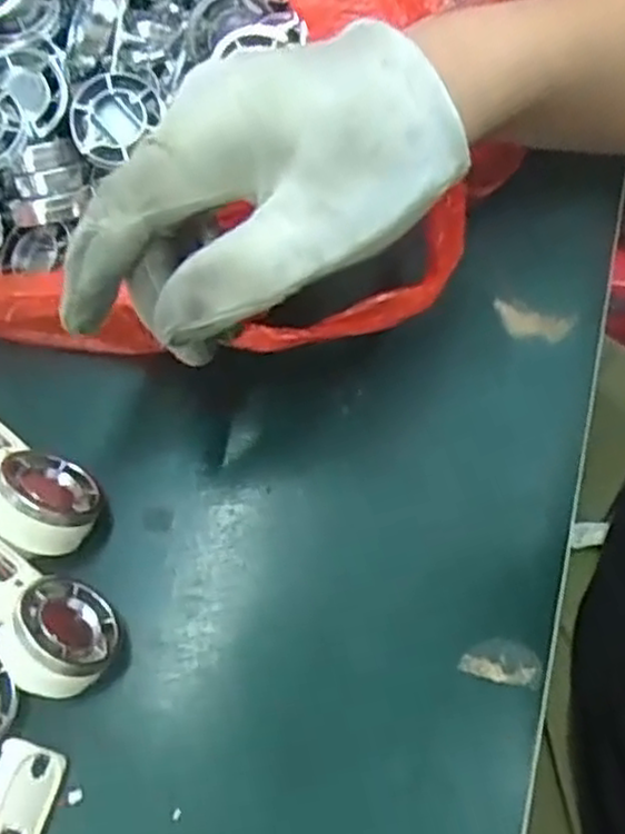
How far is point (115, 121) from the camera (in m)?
0.33
